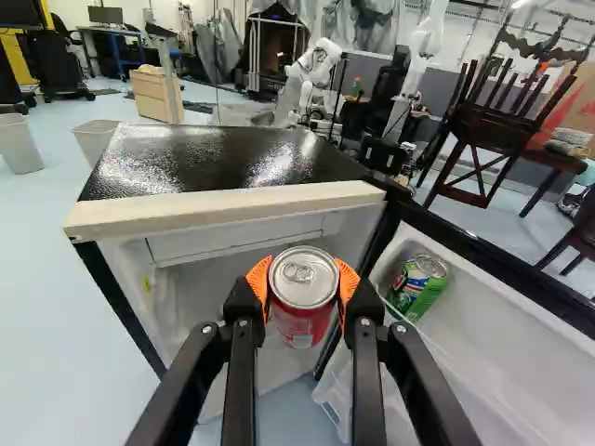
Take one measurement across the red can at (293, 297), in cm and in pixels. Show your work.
Physical size ≈ 3.8 cm
Opposite edges: (273, 297), (332, 297)
Size in pixels = 332 − 273 = 59 px
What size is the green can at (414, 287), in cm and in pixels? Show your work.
Physical size ≈ 10.5 cm
Opposite edges: (397, 309), (437, 259)
Size in pixels = √((437 − 397)² + (309 − 259)²) = 64 px
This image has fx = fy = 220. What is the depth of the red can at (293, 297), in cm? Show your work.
Distance = focal length × physical size / size in pixels = 220 × 3.8 / 59 = 14.2 cm
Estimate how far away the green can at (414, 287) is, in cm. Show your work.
Distance = focal length × physical size / size in pixels = 220 × 10.5 / 64 = 36.1 cm
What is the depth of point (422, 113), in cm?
250.0
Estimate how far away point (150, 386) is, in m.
0.75
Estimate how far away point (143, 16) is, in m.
4.66
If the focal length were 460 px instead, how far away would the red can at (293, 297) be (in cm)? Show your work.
Distance = focal length × physical size / size in pixels = 460 × 3.8 / 59 = 29.6 cm
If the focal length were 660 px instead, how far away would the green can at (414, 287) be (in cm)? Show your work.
Distance = focal length × physical size / size in pixels = 660 × 10.5 / 64 = 108.3 cm
